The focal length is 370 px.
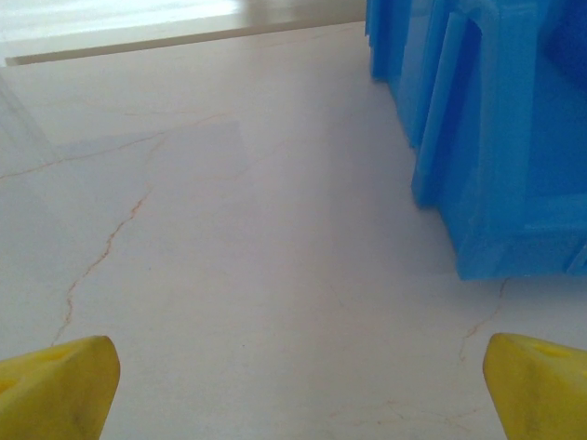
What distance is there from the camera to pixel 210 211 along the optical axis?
0.22 meters

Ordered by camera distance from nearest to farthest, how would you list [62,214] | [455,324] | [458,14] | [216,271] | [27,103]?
[458,14] → [455,324] → [216,271] → [62,214] → [27,103]

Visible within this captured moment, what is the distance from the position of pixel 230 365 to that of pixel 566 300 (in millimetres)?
150

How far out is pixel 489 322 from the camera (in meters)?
0.16

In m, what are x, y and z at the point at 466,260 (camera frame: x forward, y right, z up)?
(0.140, 0.067, -0.015)

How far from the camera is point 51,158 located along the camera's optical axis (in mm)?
268

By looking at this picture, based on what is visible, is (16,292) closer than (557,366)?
No

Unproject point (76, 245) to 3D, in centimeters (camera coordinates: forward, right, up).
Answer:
(21.0, -12.5, -1.4)

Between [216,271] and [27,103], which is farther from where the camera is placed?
[27,103]

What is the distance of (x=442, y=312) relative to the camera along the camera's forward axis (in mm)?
163

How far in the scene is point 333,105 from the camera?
277mm

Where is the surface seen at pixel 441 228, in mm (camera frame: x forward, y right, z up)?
(193, 78, -4)

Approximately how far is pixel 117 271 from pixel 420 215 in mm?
166

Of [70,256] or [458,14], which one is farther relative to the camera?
[70,256]

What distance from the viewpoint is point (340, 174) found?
227 millimetres

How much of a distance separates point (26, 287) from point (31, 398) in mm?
159

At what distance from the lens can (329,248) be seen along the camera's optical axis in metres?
0.19

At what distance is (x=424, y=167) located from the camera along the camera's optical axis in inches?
7.18

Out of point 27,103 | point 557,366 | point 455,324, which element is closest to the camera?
point 557,366

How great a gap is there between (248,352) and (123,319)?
6.6 cm

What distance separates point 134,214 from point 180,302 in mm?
74

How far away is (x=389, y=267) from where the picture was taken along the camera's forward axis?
0.18m
